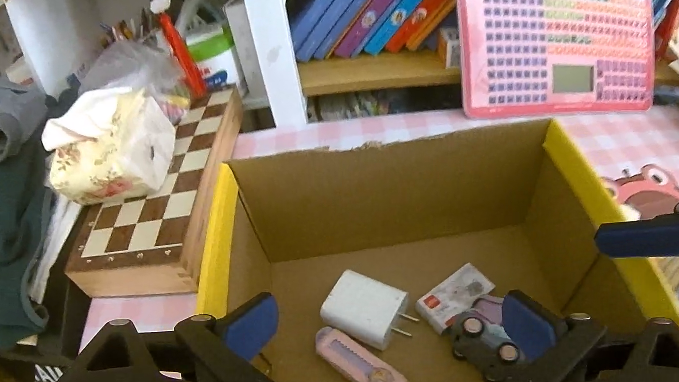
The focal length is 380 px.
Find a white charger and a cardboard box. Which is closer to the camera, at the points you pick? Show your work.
White charger: at (360, 306), depth ≈ 26.1 cm
Cardboard box: at (510, 199), depth ≈ 30.7 cm
Depths: 26.1 < 30.7
Closer: white charger
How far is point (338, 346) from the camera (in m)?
0.25
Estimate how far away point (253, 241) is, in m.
0.27
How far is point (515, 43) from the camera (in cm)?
42.0
